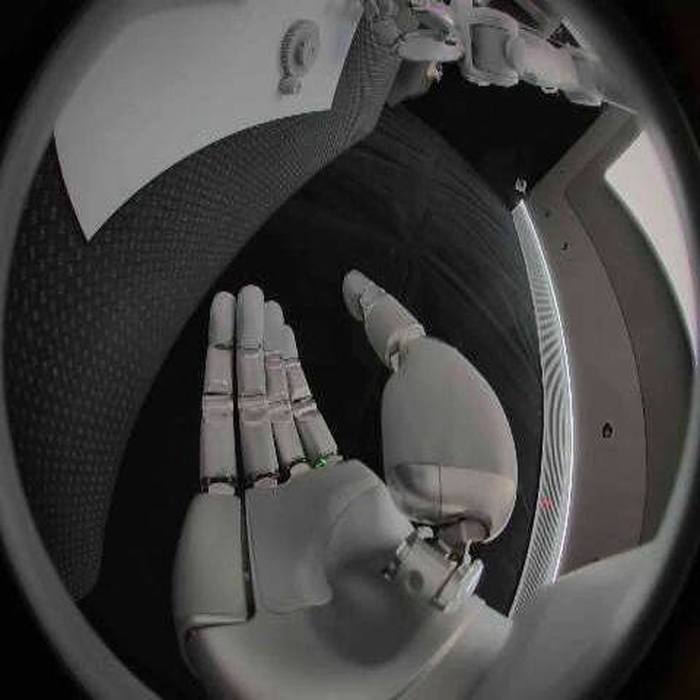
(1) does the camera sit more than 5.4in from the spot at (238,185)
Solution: Yes.
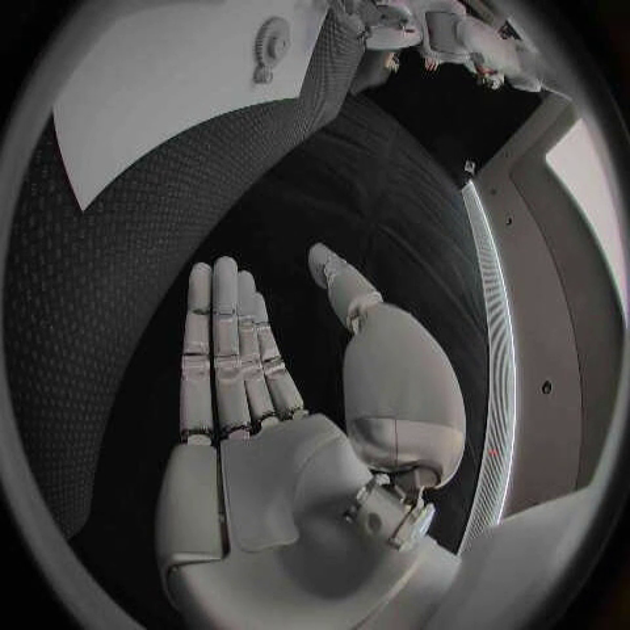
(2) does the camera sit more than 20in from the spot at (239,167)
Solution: No.
